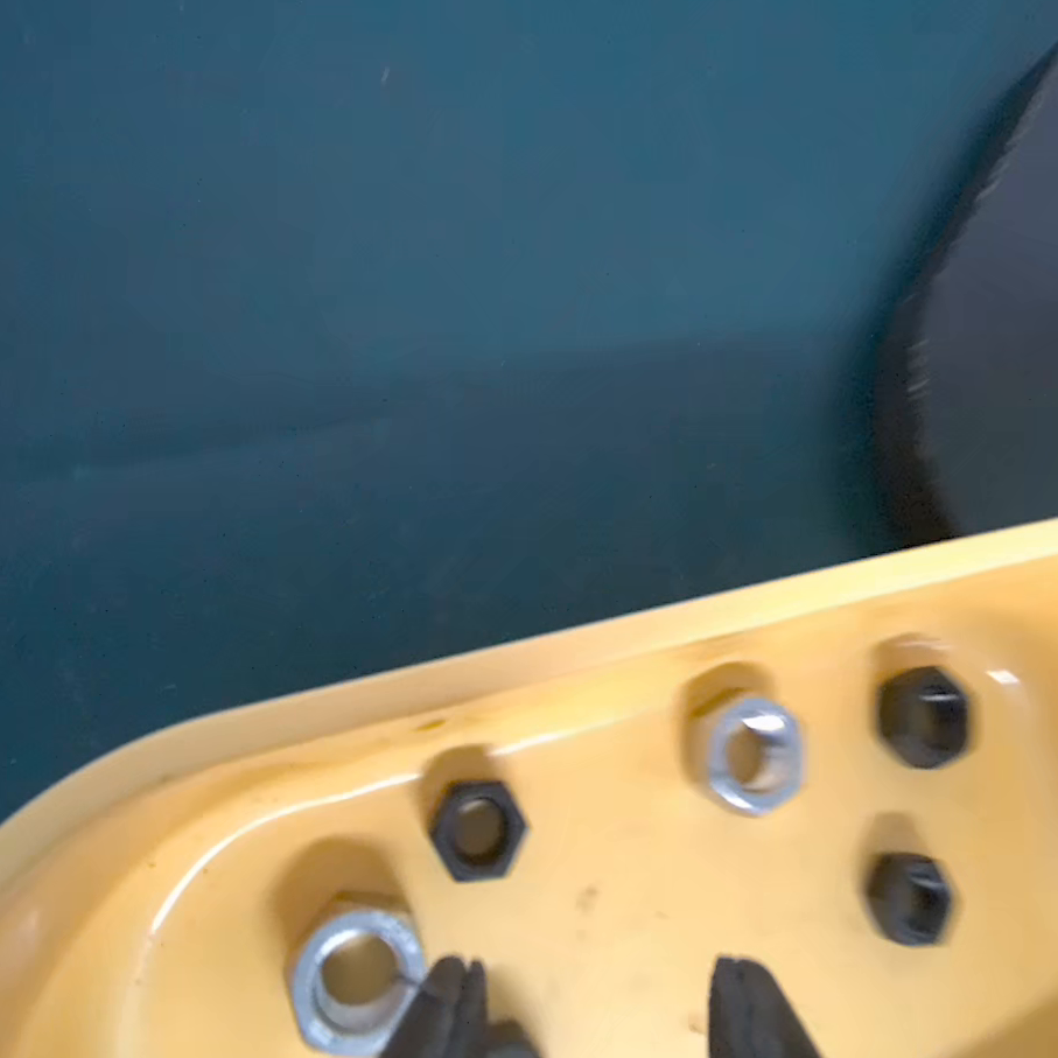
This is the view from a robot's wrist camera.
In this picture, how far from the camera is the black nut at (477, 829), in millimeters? About 158 mm.
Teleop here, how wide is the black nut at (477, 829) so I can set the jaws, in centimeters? Around 1.9 cm across.
